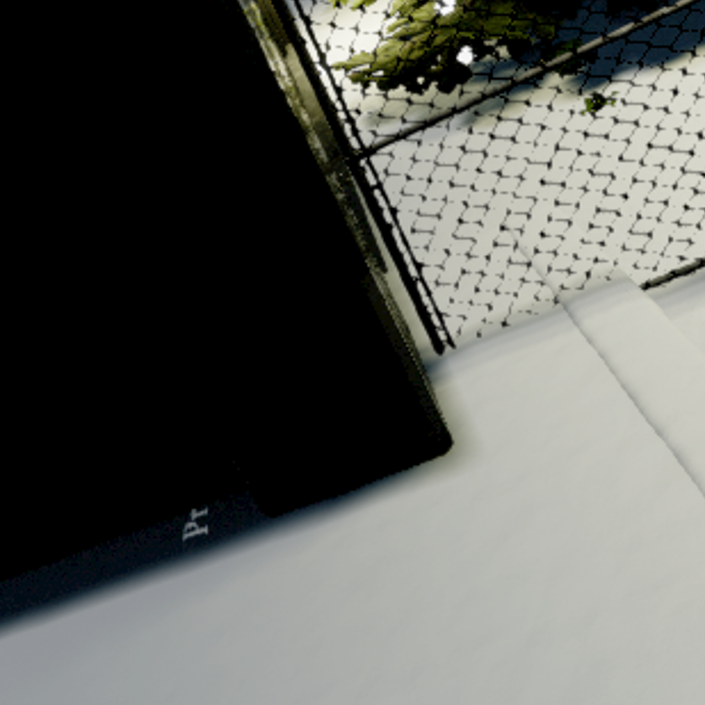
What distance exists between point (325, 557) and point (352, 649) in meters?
0.43

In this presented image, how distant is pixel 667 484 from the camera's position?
10.5 feet

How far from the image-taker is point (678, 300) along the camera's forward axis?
13.4 feet

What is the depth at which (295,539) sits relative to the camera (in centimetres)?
365

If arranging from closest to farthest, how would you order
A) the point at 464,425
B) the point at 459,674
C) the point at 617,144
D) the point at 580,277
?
1. the point at 459,674
2. the point at 464,425
3. the point at 580,277
4. the point at 617,144

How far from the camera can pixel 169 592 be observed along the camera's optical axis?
145 inches

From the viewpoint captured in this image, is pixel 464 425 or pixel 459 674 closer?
pixel 459 674

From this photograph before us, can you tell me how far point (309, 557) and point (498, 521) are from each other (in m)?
0.85

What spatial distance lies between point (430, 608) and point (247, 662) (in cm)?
79

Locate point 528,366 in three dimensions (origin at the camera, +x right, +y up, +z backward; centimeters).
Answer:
(84, -2, -390)

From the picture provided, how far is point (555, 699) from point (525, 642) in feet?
0.67

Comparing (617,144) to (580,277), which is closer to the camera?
(580,277)

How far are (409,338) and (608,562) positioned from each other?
132 cm

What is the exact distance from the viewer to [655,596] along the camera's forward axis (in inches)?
115

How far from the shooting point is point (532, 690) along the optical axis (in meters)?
2.85

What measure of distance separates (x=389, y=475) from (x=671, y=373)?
1.32 m

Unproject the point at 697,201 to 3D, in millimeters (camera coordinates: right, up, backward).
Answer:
(1984, 933, -4570)

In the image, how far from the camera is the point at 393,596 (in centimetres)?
328

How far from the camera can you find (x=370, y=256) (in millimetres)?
3641

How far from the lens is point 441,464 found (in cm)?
366

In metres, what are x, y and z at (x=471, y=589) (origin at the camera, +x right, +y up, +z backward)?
(0.42, -0.87, -3.18)

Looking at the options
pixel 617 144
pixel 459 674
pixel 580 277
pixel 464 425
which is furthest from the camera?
pixel 617 144
